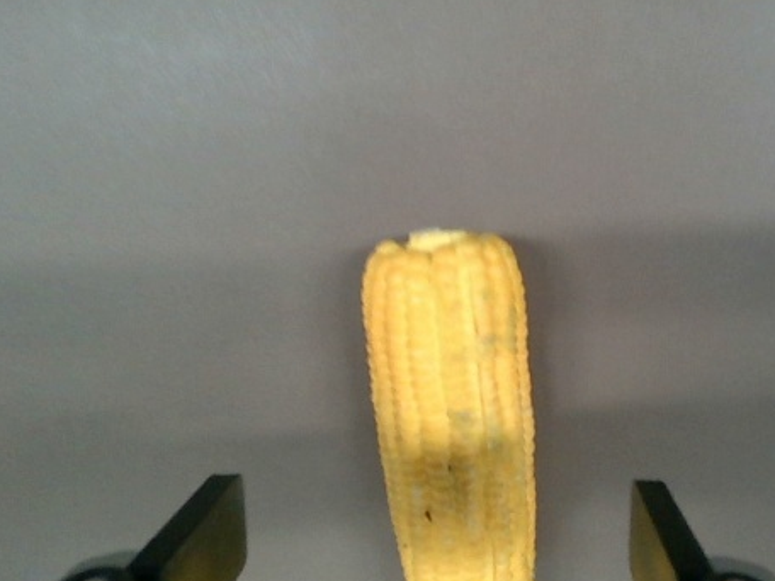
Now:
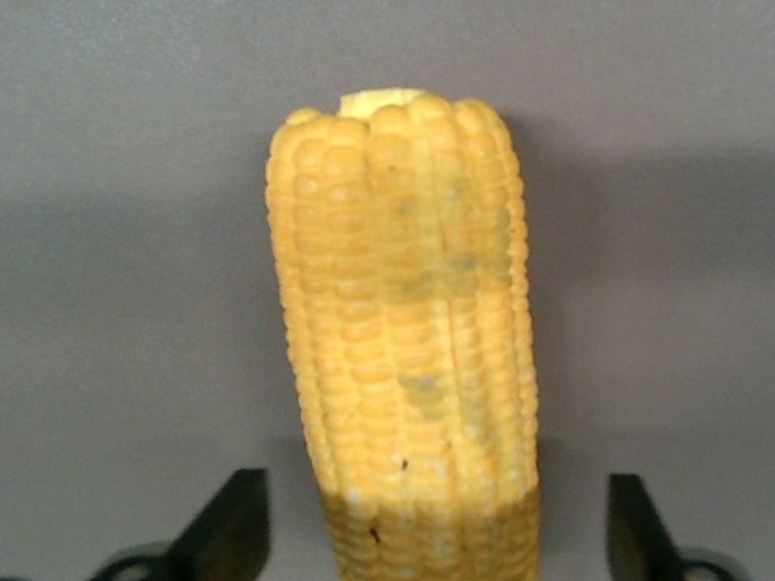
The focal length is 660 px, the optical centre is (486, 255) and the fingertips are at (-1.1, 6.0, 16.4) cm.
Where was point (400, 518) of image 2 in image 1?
[445, 505]
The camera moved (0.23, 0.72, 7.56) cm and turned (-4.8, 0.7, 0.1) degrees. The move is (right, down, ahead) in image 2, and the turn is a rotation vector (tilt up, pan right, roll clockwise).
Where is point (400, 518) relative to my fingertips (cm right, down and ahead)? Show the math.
Same point in image 1: (445, 505)
Lens distortion: small
Without the rotation = (445, 505) rotated by (4.8, -0.7, -0.1) degrees = (439, 444)
Disparity in y = 444 − 518 = -74 px
Pixels from centre = 444 − 255 = 189 px
Depth = (focal length × move down − pixels from centre × move ahead) / disparity = (660 × 0.72 − 189 × 7.56) / (-74) = (475.2 − 1428.84) / (-74) = -953.64 / (-74) = 12.9 cm
Right of the camera = (x − centre x) × depth / focal length = (400 − 486) × 12.9 / 660 = -1.7 cm
Down from the camera = (y − centre y) × depth / focal length = (518 − 255) × 12.9 / 660 = 5.1 cm
From the fingertips = (right, down, depth) − fingertips = (-1.7, 5.1, 12.9) − (-1.1, 6.0, 16.4) = (-0.6, -0.9, -3.5) cm
Would closing now pinch that exact spot? maybe
